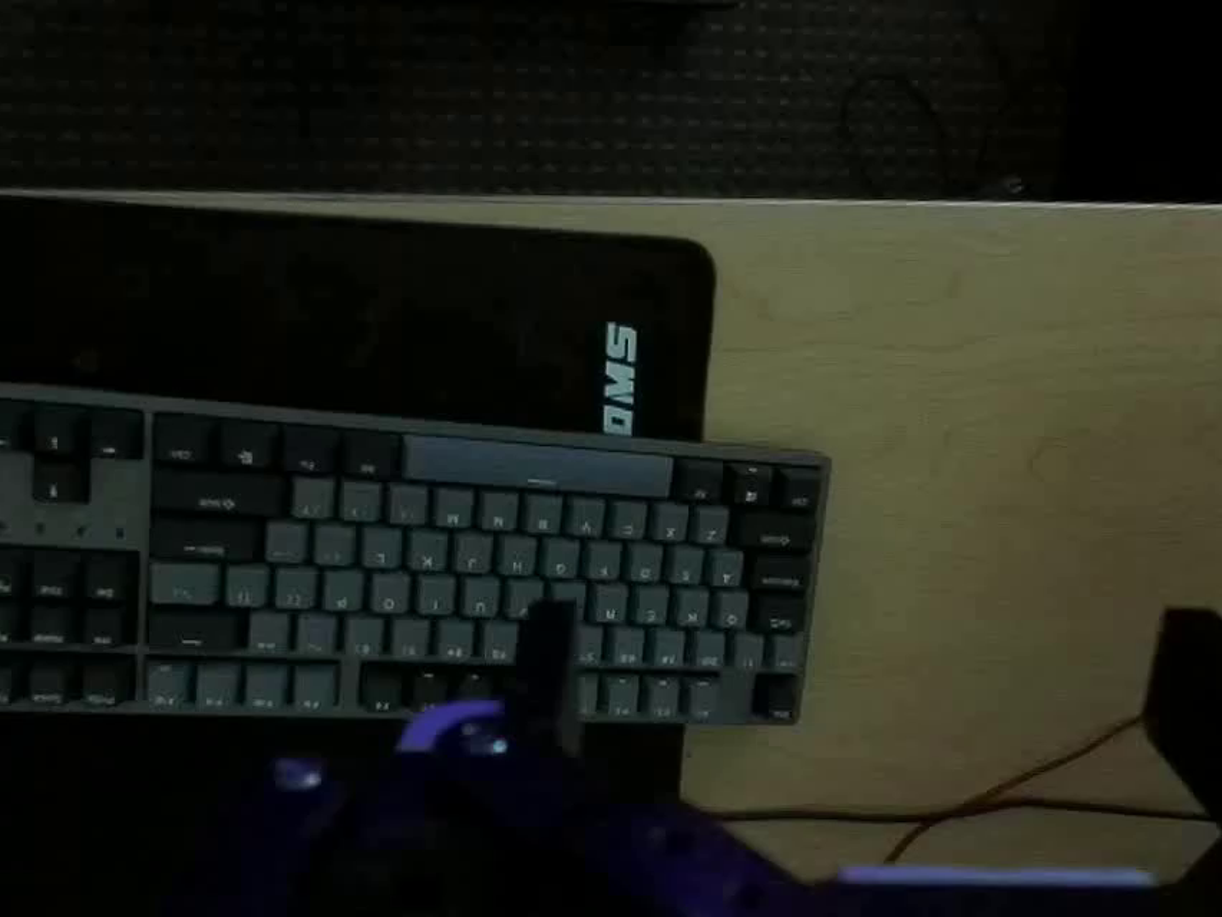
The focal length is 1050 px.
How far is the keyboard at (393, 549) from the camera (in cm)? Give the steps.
Actual size: about 12.8 cm
Endpoints: (388, 718), (398, 419)
Size in the image = sqrt((398 - 388)^2 + (718 - 419)^2) = 299 px
Depth = focal length * actual size / size in the image = 1050 * 12.8 / 299 = 44.9 cm
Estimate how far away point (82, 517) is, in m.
0.418
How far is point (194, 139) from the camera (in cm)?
117.5
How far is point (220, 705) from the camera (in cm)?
44.1
